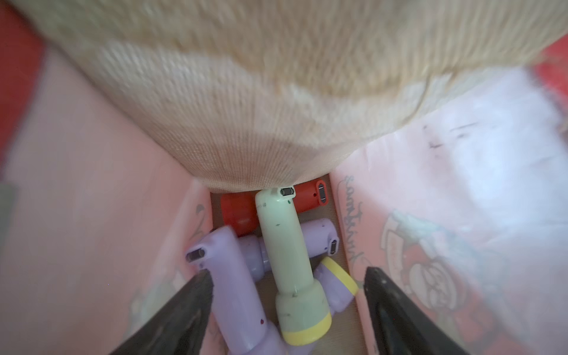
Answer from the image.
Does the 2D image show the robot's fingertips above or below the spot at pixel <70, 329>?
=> above
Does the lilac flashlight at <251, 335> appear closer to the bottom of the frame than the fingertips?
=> yes
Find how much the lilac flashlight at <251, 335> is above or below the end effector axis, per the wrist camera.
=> down: 10.1 centimeters
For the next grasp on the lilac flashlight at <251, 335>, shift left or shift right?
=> left
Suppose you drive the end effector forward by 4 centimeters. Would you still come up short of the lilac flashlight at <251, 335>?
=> no
